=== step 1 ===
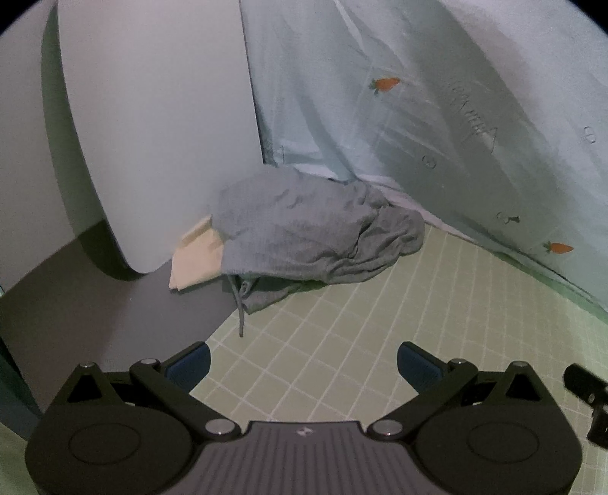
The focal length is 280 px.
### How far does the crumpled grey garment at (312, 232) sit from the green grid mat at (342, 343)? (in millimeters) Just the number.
184

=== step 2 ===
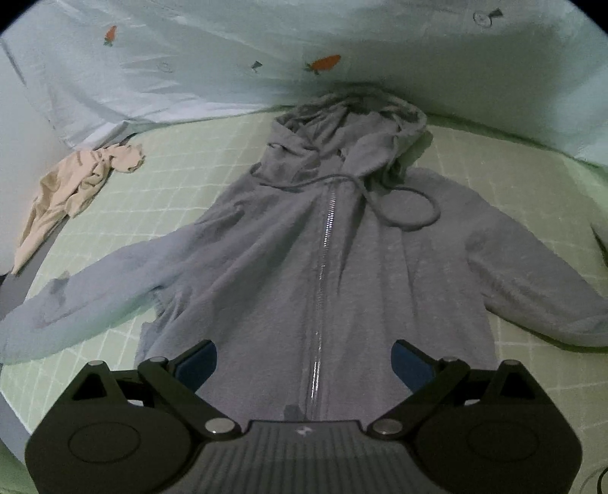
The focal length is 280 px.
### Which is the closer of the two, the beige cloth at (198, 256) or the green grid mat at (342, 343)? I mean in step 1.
green grid mat

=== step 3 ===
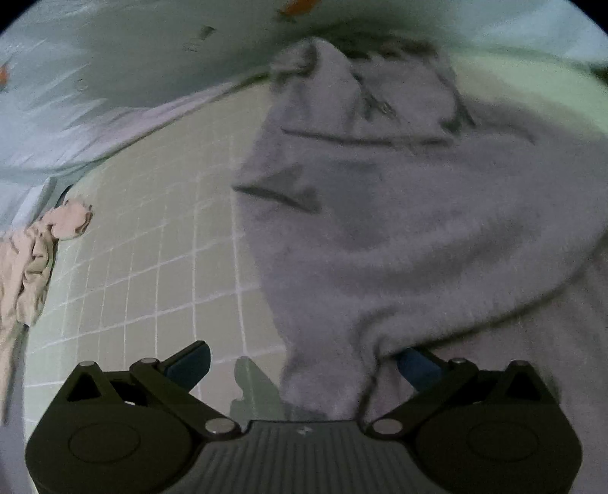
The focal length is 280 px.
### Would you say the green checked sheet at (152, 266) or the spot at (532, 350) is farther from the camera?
green checked sheet at (152, 266)

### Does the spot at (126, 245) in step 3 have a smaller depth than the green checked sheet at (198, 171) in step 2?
Yes

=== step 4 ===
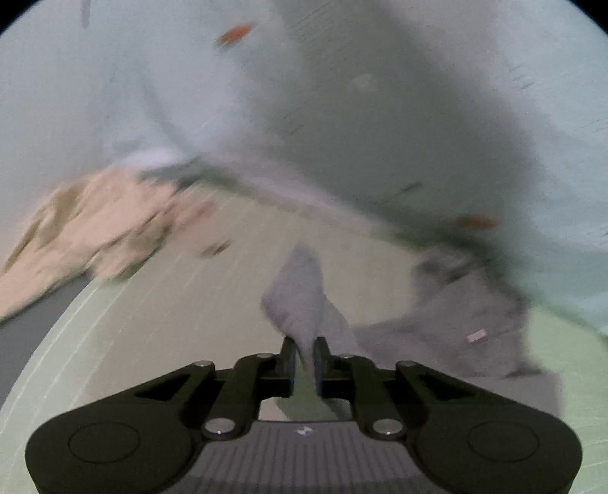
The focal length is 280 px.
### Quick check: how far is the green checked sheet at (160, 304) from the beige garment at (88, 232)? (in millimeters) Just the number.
147

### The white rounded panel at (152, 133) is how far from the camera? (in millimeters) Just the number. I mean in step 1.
383

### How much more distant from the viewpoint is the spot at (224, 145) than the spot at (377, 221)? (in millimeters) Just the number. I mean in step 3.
110

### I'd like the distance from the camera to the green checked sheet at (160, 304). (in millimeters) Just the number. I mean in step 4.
284

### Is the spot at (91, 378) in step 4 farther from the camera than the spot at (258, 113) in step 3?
No

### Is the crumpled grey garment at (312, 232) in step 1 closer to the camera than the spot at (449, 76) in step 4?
No

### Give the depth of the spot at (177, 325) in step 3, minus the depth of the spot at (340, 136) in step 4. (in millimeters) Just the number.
-183

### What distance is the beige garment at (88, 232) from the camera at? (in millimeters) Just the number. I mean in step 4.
284

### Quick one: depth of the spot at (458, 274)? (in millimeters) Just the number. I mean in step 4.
356

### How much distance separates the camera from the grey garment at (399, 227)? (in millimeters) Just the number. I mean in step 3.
177

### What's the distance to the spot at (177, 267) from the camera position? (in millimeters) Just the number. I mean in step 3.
219

